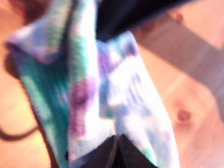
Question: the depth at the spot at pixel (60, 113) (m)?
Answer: about 0.133 meters

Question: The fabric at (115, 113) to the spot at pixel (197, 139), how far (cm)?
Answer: about 10.1 centimeters

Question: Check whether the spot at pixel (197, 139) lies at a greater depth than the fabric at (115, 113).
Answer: yes

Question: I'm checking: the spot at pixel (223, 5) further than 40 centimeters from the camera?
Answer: no

